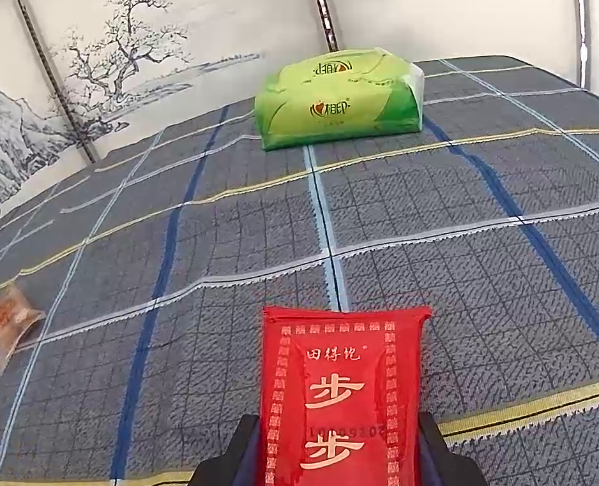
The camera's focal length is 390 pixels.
What's the distance between the spot at pixel (122, 470) and the red cake packet seen at (340, 452)? 10.1 cm.
Taking depth into account, what's the distance between the bench seen at (589, 248) and the spot at pixel (39, 189)? 90.6 cm.
Could you estimate how far the bench seen at (589, 248) is from the camera? 16.1 cm.
Give the depth of the red cake packet seen at (340, 452) relative to the camera. 9.6 cm.
If you stretched a string from the spot at pixel (410, 392) straight to the spot at pixel (57, 150), how long would it be? 81.7 cm.
The spot at pixel (57, 150) is further than the spot at pixel (414, 441) by how much? 58.6 cm.
Tell me which of the spot at pixel (410, 392) and the spot at pixel (336, 88) is more distant from the lens. The spot at pixel (336, 88).
